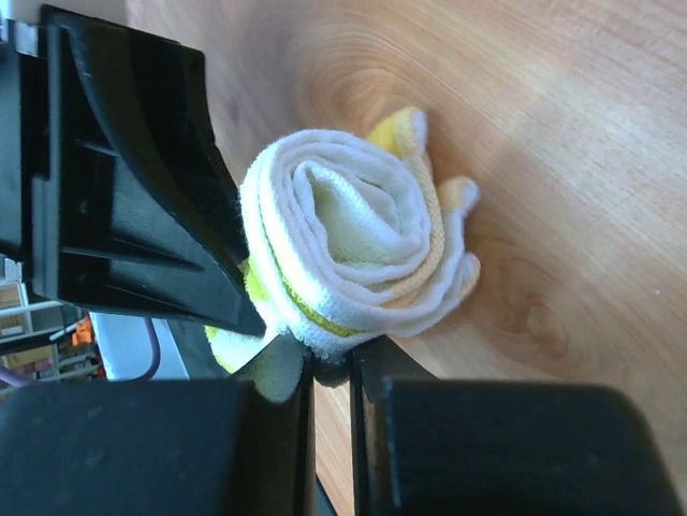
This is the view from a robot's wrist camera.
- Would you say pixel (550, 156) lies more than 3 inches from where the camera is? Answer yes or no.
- Yes.
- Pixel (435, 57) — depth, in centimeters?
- 13.0 centimeters.
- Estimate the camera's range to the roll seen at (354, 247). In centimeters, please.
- 10.8 centimeters.
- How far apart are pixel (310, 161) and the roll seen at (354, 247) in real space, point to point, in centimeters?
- 2.5 centimeters.
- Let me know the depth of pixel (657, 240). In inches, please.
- 3.6 inches.
